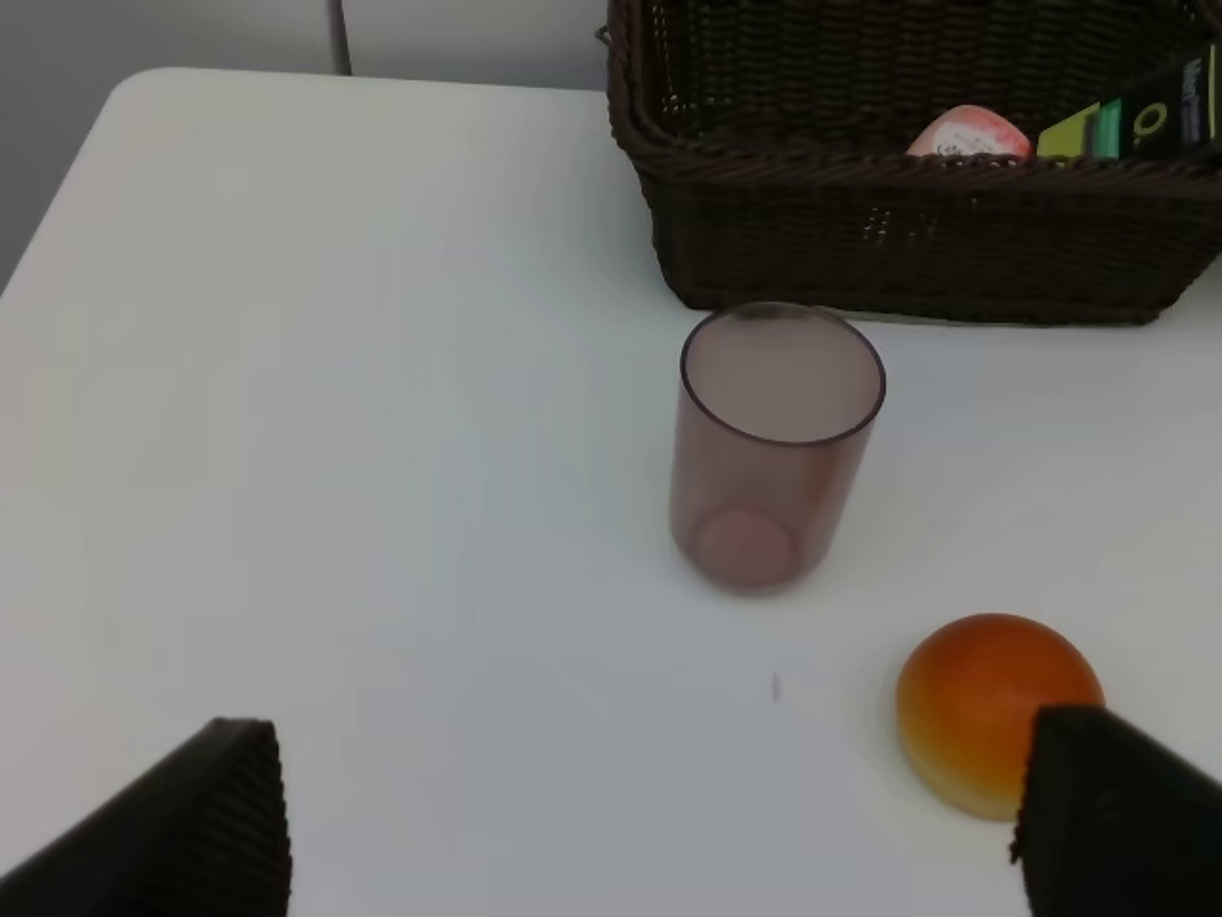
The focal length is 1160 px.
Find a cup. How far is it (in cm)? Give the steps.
Position in the image: (783, 390)
Edge pixels: (767, 589), (788, 305)
Apparent size = √((788 - 767)² + (589 - 305)²) = 285 px
Real size ≈ 10.9 cm
Depth = focal length × real size / apparent size = 1160 × 10.9 / 285 = 44.4 cm
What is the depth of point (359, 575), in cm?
45.7
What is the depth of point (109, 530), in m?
0.465
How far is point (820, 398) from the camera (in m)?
0.431
